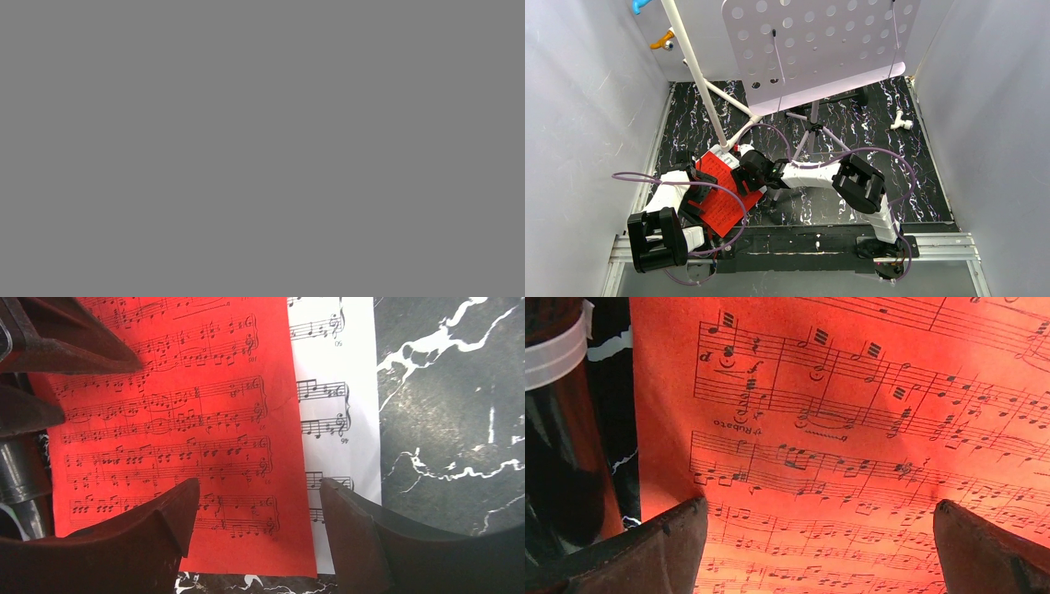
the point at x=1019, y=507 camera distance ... 151mm
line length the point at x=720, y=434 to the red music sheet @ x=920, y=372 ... 63mm
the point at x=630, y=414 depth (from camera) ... 121mm
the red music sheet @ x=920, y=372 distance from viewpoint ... 112mm
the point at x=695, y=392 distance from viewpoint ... 117mm
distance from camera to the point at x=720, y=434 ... 126mm
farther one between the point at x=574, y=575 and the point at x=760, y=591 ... The point at x=760, y=591
